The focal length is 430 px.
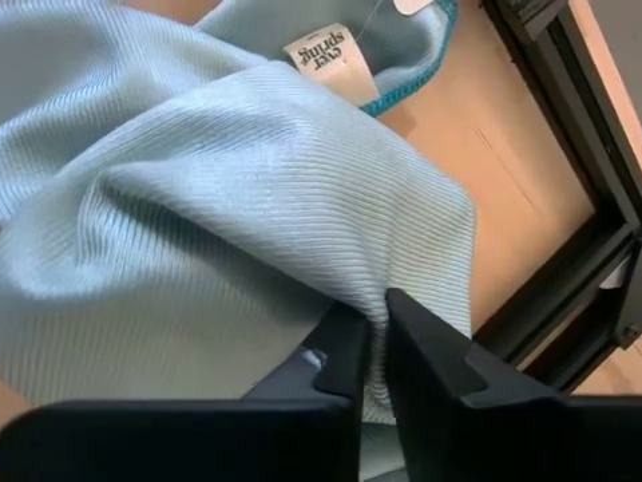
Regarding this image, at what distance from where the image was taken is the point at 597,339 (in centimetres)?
25.0

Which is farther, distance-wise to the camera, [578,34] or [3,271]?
[578,34]

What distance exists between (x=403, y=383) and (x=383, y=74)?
0.124m

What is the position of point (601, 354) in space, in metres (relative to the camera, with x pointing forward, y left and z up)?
(0.254, -0.169, -0.068)

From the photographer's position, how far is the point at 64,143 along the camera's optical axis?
120mm

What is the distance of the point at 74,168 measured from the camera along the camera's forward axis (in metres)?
0.098

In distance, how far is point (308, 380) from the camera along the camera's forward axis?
6.2 centimetres

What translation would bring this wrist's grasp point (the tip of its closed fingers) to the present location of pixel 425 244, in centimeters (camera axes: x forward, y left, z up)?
(0.7, -1.3, 1.8)

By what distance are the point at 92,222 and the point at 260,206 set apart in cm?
3.7

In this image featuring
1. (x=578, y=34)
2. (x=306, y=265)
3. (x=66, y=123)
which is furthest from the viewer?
(x=578, y=34)

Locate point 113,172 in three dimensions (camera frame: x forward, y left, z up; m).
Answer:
(0.094, 0.044, 0.015)

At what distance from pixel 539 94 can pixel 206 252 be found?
0.175 meters

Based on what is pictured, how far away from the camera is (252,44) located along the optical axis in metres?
0.153

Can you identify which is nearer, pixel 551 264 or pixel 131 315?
pixel 131 315

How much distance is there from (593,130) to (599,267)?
0.247ft

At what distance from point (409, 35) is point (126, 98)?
10.2 cm

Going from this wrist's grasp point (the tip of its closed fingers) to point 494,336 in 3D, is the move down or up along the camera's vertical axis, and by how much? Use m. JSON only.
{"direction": "down", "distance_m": 0.035}

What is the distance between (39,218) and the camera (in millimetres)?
96

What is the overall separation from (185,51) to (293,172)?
0.220 ft

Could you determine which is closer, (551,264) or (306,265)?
(306,265)

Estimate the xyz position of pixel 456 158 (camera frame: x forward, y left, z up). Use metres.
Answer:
(0.200, -0.063, 0.038)

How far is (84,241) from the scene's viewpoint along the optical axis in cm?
9.5

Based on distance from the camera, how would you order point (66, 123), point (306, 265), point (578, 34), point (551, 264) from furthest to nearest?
point (551, 264) → point (578, 34) → point (66, 123) → point (306, 265)

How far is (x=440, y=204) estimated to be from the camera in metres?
0.121

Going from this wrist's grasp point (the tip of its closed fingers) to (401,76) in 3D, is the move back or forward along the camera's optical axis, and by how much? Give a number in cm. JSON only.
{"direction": "forward", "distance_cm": 5.7}

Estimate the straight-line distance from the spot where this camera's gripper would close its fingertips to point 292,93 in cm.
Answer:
6.0

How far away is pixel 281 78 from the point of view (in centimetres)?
11.4
